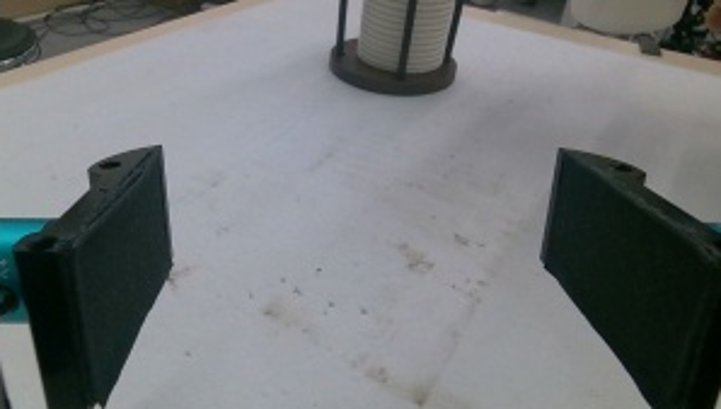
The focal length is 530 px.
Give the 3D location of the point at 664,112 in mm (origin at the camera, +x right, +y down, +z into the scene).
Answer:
(239, -74, 435)

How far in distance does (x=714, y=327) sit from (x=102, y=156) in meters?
0.312

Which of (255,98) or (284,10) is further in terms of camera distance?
(284,10)

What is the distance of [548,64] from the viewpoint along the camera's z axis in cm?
50.4

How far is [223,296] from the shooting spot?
0.229 metres

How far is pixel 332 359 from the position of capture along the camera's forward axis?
210 mm

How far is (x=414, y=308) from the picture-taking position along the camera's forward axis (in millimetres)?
236

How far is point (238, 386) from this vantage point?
0.195 meters

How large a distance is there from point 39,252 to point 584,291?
0.088 meters

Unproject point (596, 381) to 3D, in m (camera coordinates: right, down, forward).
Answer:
(0.091, 0.068, 0.217)

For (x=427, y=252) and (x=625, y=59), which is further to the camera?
(x=625, y=59)

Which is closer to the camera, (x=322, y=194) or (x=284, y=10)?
(x=322, y=194)

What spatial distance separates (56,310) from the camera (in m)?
0.064

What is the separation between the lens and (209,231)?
10.34 inches

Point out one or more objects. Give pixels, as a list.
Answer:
- dark wire holder (395, 71)

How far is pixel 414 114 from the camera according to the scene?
15.35 inches

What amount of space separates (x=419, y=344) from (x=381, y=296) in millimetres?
29

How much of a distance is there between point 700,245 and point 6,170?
0.327 metres
